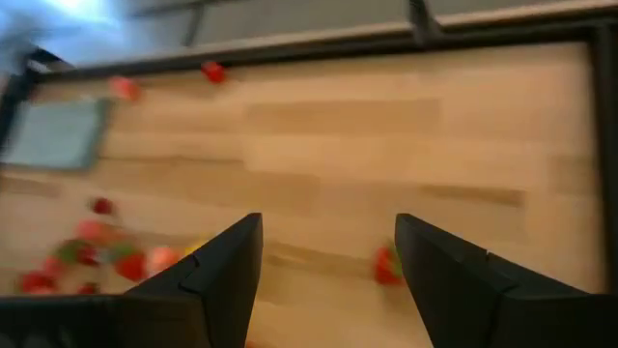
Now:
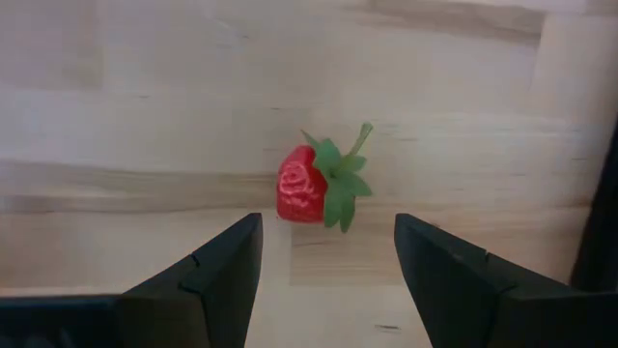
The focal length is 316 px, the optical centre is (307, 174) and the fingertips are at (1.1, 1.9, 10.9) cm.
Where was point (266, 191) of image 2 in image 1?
[369, 269]
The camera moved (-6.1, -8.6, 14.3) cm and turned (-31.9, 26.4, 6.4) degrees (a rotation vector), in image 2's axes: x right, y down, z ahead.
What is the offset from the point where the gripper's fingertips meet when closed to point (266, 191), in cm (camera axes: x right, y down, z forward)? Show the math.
Match in image 1: (369, 269)
Lens distortion: small
Corrected for the turn = (369, 269) rotated by (31.9, -26.4, -6.4) degrees = (217, 86)
Disparity in y = 86 - 191 = -105 px
Pixels from centre = 86 - 174 = -88 px
Depth = (focal length * move down - pixels from centre * move ahead) / disparity = (316 * (-8.6) - (-88) * 14.3) / (-105) = (-2717.6 - (-1258.4)) / (-105) = -1459.2 / (-105) = 13.9 cm
Right of the camera = (x - centre x) * depth / focal length = (266 - 307) * 13.9 / 316 = -1.8 cm
Down from the camera = (y - centre y) * depth / focal length = (191 - 174) * 13.9 / 316 = 0.7 cm
From the fingertips = (right, down, depth) - fingertips = (-1.8, 0.7, 13.9) - (1.1, 1.9, 10.9) = (-2.9, -1.2, 3.0) cm
If I closed now, would that point be between the fingertips? no
